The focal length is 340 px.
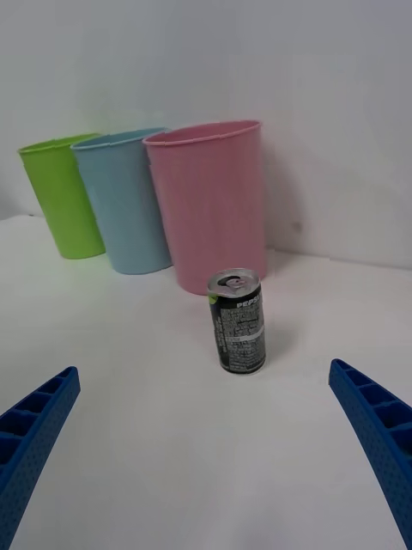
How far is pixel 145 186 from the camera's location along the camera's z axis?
0.527 m

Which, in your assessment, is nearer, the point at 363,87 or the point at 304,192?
the point at 363,87

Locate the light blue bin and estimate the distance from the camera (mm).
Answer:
(126, 199), 531 mm

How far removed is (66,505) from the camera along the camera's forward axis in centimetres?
26.3

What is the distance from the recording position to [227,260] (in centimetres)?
47.4

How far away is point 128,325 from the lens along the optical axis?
467mm

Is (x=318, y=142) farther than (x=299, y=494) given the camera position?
Yes

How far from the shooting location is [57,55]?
0.678m

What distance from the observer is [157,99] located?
0.594 meters

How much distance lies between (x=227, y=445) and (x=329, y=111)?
0.432 metres

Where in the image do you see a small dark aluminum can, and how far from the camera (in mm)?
[238,322], 326 mm

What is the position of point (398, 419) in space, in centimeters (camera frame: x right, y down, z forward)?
(6.4, 4.6, 10.9)

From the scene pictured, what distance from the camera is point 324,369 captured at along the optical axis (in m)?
0.349

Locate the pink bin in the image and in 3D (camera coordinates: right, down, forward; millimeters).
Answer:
(213, 201), at (14, -97, 430)

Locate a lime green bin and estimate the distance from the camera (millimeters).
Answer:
(63, 204), 640 millimeters

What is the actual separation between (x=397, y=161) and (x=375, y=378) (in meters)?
0.286

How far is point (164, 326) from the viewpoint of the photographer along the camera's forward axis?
45.4 cm

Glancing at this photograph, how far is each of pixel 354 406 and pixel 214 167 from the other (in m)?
0.342

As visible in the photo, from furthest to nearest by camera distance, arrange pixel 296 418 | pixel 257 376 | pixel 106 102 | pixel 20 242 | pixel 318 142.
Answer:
pixel 20 242 > pixel 106 102 > pixel 318 142 > pixel 257 376 > pixel 296 418

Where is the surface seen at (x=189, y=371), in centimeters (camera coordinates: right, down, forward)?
(-1.5, 10.4, 37.4)

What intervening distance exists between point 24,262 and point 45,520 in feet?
1.912
